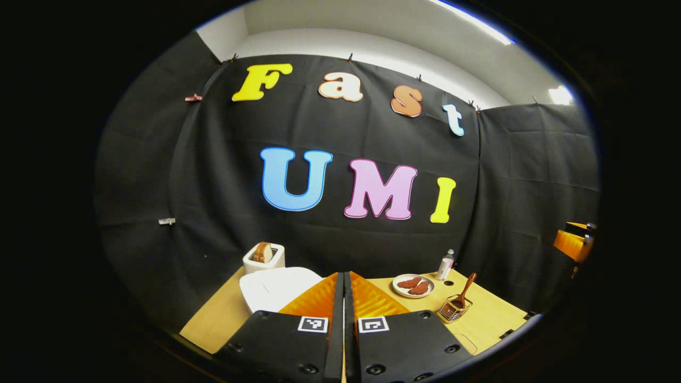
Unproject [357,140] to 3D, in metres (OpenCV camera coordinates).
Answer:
(0.079, -0.290, 0.763)

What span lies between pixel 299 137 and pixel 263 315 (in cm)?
76.5

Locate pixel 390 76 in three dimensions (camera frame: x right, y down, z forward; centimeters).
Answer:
(29.7, -80.0, 75.2)

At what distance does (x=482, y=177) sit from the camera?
34.79 inches

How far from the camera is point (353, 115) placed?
75.0 centimetres

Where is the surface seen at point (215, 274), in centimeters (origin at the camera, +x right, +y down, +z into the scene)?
(-67.5, 49.1, 63.8)

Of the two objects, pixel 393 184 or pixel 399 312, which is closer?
pixel 399 312

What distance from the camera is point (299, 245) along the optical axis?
2.469ft

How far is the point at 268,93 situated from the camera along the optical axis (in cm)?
65.4

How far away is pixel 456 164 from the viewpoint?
85.5cm

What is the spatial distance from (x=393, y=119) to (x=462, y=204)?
73.1 centimetres

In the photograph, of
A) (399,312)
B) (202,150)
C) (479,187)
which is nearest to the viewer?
(399,312)

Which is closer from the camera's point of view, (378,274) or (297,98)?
(297,98)

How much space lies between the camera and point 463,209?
35.41 inches

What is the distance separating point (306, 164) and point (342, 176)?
174mm

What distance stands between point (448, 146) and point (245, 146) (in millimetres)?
1104

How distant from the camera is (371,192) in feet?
2.572

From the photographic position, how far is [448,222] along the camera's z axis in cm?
88.1

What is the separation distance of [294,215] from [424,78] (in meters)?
1.275

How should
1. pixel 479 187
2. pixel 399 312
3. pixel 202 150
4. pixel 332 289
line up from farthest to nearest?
pixel 479 187
pixel 202 150
pixel 332 289
pixel 399 312

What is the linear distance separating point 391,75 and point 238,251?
4.566 ft

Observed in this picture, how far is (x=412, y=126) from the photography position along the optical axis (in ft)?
2.624

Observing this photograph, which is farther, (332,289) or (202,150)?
(202,150)
